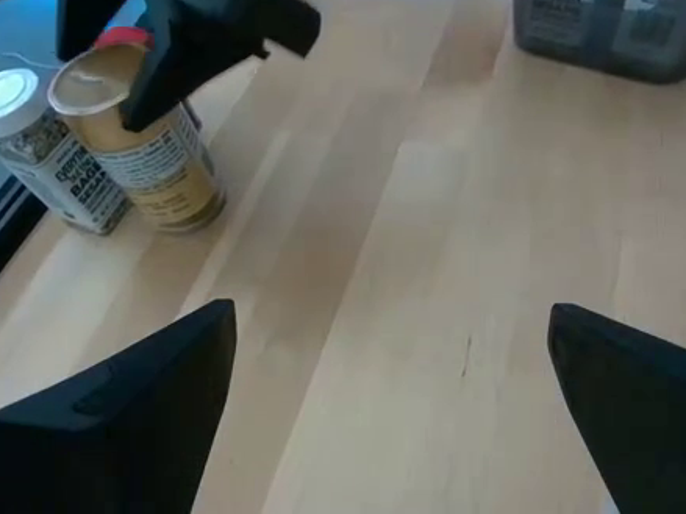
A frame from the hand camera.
- A box must be placed so both the white-lidded jar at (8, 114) and the tan cylinder at (153, 160) are to its left in the image. Which one should it sit just beside, the tan cylinder at (153, 160) or the white-lidded jar?
= the tan cylinder
- To set a block down between the white-lidded jar and the tan cylinder at (153, 160) in the image, which side of the white-lidded jar should it go on, left or right?
= right
